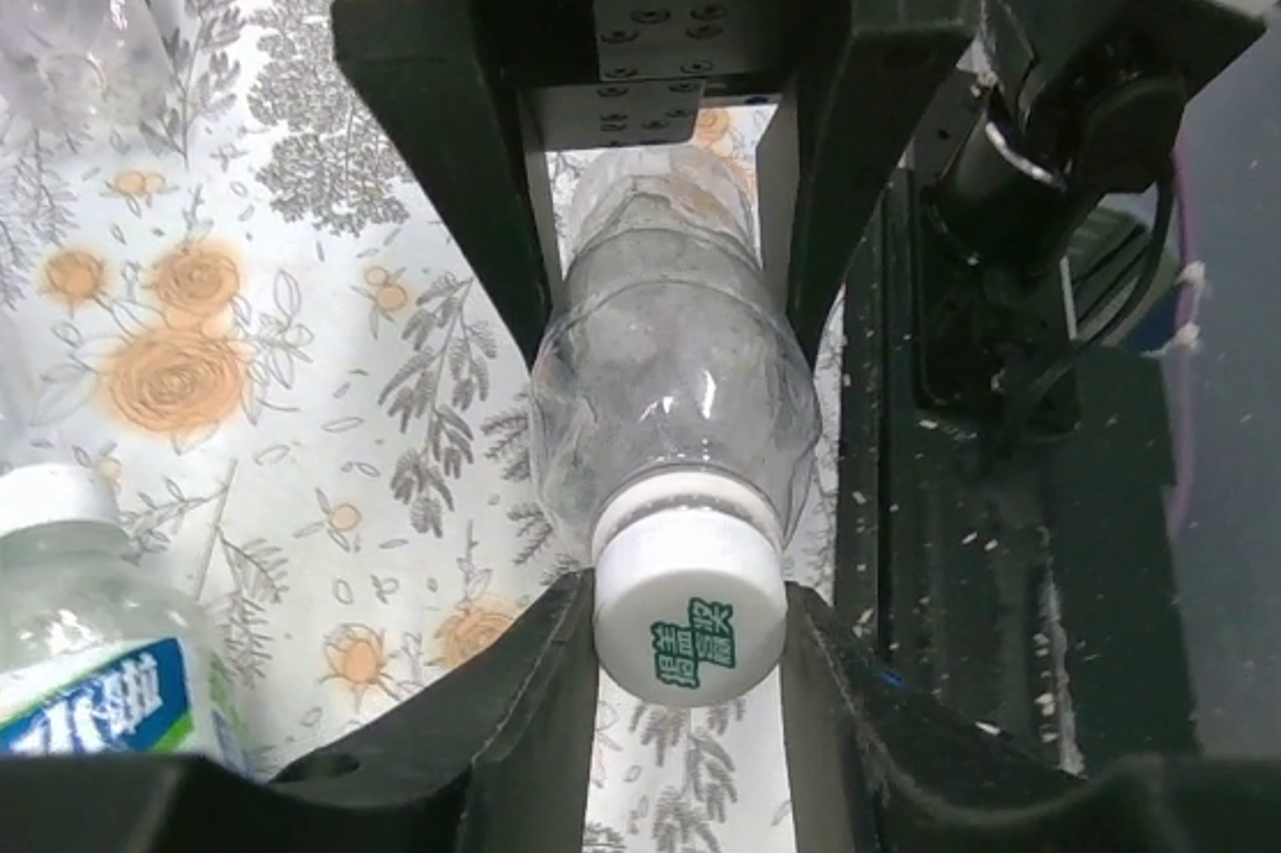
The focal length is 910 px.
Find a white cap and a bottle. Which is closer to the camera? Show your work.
White cap: at (35, 494), depth ≈ 23.3 cm
Bottle: at (676, 416), depth ≈ 15.4 cm
Depths: 15.4 < 23.3
Closer to the camera: bottle
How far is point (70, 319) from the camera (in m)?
0.305
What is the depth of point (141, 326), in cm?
30.9
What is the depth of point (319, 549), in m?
0.289
